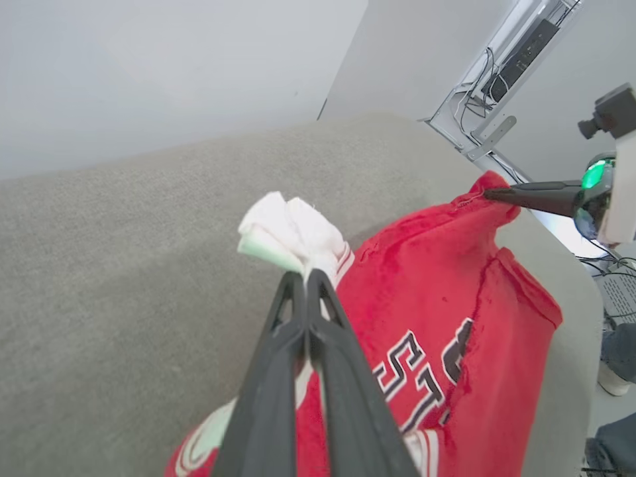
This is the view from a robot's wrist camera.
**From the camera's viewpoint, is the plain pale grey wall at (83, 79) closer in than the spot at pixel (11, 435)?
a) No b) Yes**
a)

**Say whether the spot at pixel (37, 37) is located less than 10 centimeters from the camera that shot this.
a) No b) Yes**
a)

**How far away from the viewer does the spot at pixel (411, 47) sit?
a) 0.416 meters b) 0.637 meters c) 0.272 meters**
b)

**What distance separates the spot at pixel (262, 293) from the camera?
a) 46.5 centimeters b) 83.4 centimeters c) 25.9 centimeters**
c)

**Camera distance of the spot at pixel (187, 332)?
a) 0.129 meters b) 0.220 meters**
b)

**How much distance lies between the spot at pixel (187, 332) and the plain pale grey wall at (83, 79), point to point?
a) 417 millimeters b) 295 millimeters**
b)

